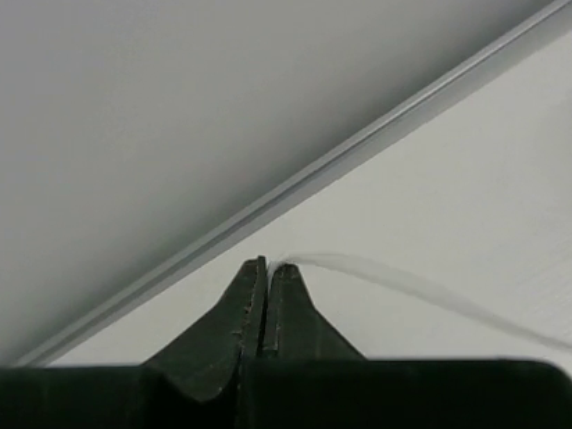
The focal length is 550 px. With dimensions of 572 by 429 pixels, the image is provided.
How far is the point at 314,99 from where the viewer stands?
1.688ft

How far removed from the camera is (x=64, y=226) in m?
0.511

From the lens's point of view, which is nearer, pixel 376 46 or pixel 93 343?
pixel 376 46

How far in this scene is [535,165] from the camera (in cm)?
45.2

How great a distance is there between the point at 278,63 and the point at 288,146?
0.103 meters

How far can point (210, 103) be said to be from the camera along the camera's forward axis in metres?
0.470

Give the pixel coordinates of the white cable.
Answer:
(460, 299)

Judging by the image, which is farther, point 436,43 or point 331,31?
point 436,43

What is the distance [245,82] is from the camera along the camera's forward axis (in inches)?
18.42

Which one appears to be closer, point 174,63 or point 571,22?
point 174,63

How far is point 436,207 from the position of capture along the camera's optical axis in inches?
18.60

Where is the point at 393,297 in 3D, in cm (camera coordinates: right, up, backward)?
(9.1, -7.0, -45.7)

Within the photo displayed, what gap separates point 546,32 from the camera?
19.91 inches

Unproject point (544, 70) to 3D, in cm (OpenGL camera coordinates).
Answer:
(23.4, 13.0, -48.1)

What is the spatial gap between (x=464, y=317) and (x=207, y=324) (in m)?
0.369

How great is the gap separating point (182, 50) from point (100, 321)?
31.0 centimetres

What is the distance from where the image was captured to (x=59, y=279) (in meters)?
0.564

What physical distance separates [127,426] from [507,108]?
1.654ft
